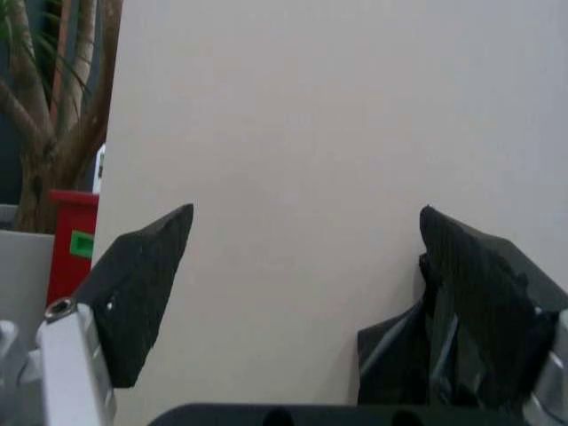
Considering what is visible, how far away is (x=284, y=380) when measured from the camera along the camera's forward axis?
0.494 metres

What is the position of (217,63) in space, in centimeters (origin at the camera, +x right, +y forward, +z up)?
(-11.1, 49.0, 19.5)

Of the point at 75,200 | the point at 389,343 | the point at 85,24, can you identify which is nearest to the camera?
the point at 389,343

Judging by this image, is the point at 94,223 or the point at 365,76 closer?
the point at 365,76

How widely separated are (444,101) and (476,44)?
9.9 centimetres

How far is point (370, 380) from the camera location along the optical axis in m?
0.443

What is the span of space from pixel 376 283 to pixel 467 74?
322 mm

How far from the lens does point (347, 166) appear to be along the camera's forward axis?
0.499 metres

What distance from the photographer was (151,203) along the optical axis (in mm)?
487

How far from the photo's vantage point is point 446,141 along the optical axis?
50.5cm

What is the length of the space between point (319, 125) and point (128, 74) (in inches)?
13.04

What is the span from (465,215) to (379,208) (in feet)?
0.504

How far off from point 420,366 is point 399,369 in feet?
0.119

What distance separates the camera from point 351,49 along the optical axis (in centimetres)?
49.9

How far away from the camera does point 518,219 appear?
1.665 feet

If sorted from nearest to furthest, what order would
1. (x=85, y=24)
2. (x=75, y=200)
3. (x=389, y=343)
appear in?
(x=389, y=343) < (x=75, y=200) < (x=85, y=24)

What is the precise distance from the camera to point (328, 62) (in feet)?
1.631

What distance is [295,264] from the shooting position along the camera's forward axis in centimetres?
49.6

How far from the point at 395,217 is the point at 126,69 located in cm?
49.9

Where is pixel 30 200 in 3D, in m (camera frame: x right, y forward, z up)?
(-0.679, 0.765, 0.031)

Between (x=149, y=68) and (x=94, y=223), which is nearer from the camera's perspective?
(x=149, y=68)

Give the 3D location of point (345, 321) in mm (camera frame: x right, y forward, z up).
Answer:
(108, 498, -138)
